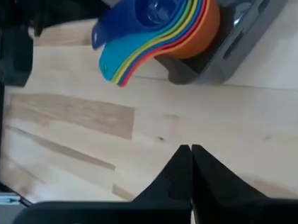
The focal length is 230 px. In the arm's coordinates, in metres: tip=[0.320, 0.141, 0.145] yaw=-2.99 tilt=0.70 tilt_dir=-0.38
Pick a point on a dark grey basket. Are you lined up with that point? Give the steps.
Dark grey basket: at (248, 23)
Going straight down, the gripper lands at: (266, 133)
Gap right in the picture ≈ -0.017 m
Gap up in the picture ≈ 0.112 m
Picture right, in the arm's axes = (cos(yaw), sin(yaw)) = (cos(-2.99), sin(-2.99)) = (-0.989, -0.151)
Picture up, in the arm's axes = (-sin(yaw), cos(yaw)) = (0.151, -0.989)
Move = gap right * picture right + gap up * picture up = -0.017 * (-0.989, -0.151) + 0.112 * (0.151, -0.989) = (0.034, -0.108) m
Goal = tip + move = (0.320, 0.141) + (0.034, -0.108) = (0.354, 0.033) m
Length of the move = sqrt(0.034^2 + (-0.108)^2) = 0.113 m
Lined up (within 0.02 m)? 0.113 >= 0.02, so no
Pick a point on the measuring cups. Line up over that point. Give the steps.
Measuring cups: at (163, 16)
Going straight down, the gripper lands at: (266, 133)
Gap right in the picture ≈ -0.075 m
Gap up in the picture ≈ 0.111 m
Picture right, in the arm's axes = (cos(yaw), sin(yaw)) = (cos(-2.99), sin(-2.99)) = (-0.989, -0.151)
Picture up, in the arm's axes = (-sin(yaw), cos(yaw)) = (0.151, -0.989)
Move = gap right * picture right + gap up * picture up = -0.075 * (-0.989, -0.151) + 0.111 * (0.151, -0.989) = (0.091, -0.098) m
Goal = tip + move = (0.320, 0.141) + (0.091, -0.098) = (0.411, 0.043) m
Length of the move = sqrt(0.091^2 + (-0.098)^2) = 0.134 m
Lined up already (within 0.02 m)? 0.134 >= 0.02, so no
